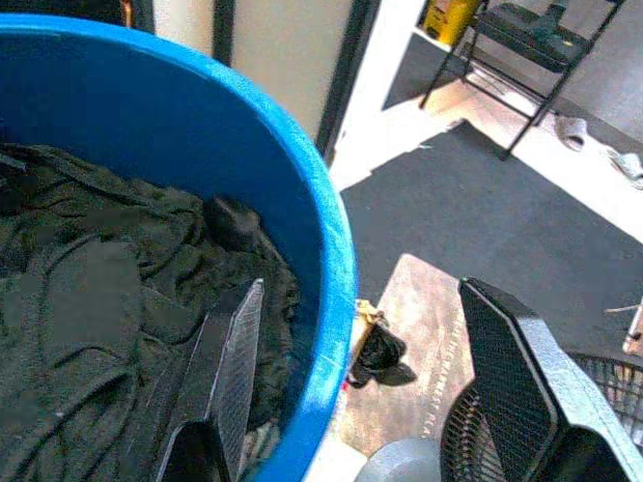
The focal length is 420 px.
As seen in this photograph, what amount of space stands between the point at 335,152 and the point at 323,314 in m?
1.044

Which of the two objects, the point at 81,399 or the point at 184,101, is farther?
the point at 184,101

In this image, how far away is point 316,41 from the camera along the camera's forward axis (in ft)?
3.029

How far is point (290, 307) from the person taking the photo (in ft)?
0.796

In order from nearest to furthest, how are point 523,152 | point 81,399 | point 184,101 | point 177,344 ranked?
point 81,399
point 177,344
point 184,101
point 523,152

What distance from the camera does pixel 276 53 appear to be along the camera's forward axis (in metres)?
0.919

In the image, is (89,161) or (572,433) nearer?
(572,433)

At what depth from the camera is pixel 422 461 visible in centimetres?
78.6

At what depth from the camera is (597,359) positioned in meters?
0.370

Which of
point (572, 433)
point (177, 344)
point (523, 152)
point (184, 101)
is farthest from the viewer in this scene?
point (523, 152)

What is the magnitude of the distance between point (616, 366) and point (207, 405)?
0.408 m

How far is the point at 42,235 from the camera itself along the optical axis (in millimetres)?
250

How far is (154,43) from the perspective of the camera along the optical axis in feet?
0.819

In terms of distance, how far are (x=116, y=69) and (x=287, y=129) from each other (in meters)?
0.122

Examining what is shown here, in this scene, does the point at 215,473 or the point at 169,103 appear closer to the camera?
the point at 215,473

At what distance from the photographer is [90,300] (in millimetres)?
217

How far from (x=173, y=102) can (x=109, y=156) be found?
0.076 m

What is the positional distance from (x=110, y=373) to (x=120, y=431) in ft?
0.086

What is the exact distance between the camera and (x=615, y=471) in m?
0.062

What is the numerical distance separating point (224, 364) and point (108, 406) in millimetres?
152

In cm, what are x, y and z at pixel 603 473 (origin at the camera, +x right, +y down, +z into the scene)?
(4.2, 3.5, 6.3)

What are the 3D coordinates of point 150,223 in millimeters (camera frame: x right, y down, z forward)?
(-112, -11, 274)

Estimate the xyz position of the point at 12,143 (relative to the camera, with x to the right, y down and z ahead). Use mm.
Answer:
(-206, -65, 278)
